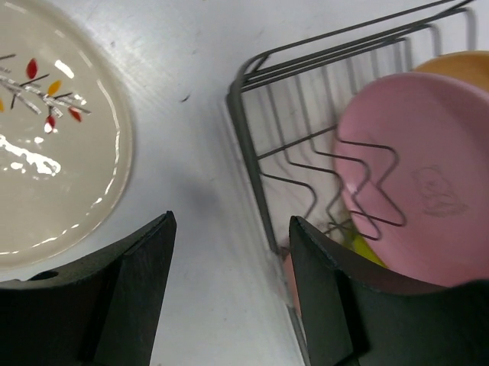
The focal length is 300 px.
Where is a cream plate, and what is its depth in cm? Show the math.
Position in the image: (66, 137)
Edges: (66, 19), (66, 248)
Apparent size = 248 - 19 = 229 px
Real size ≈ 18.4 cm
Distance = focal length · real size / apparent size = 300 · 18.4 / 229 = 24.1 cm
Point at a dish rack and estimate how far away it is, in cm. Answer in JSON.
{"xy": [287, 99], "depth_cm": 29.8}
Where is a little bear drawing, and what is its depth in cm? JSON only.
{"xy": [442, 202], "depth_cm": 22.9}
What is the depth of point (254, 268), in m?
0.333
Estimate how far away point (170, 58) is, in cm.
25.2
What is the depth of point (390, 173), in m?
0.266
